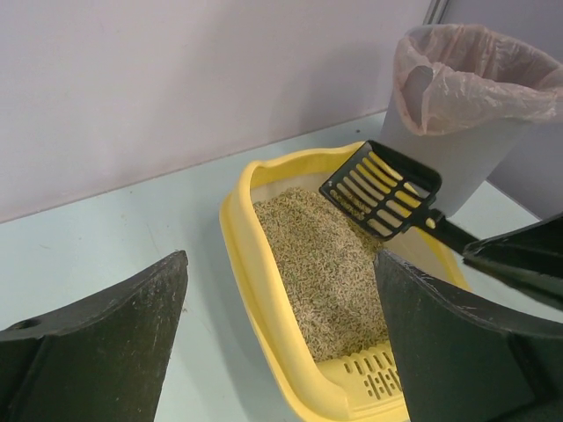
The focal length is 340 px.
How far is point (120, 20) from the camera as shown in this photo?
447 mm

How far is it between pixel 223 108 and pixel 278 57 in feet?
0.443

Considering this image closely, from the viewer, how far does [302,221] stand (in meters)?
0.551

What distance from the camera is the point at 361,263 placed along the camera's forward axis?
1.681 feet

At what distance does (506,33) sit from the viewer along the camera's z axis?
67.2 cm

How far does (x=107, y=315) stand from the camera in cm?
8.4

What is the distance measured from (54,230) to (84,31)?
11.57 inches

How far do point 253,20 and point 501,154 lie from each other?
44.1 cm

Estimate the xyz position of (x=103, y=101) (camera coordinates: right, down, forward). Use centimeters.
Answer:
(-26.8, -16.6, 50.4)

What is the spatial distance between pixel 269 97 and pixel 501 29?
481 millimetres

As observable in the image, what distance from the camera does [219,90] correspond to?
1.969 ft

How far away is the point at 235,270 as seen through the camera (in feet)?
1.378

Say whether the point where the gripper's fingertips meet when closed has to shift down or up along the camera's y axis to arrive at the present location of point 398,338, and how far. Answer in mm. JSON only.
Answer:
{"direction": "down", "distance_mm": 26}

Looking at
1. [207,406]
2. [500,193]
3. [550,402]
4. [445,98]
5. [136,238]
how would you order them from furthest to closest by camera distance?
[500,193], [136,238], [445,98], [207,406], [550,402]

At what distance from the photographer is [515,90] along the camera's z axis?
430 mm

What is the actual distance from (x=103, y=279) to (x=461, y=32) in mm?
696

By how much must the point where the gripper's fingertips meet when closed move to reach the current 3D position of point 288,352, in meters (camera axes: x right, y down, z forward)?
(0.005, 0.122, 0.196)

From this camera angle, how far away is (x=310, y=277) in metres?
0.499

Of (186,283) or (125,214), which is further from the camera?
(125,214)

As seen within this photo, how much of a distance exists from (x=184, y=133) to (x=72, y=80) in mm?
193

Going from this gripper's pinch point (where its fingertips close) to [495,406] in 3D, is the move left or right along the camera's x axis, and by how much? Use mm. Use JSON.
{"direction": "right", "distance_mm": 44}

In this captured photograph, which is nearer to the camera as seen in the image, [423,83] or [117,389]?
[117,389]

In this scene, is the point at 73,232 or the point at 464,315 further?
the point at 73,232

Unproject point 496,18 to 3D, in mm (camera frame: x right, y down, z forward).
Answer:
(422, -390, 677)

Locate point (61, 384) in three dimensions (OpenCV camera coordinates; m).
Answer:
(-0.044, 0.033, 0.067)

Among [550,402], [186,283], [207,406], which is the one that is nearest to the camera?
[550,402]

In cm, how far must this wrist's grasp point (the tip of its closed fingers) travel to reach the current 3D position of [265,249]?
22.7
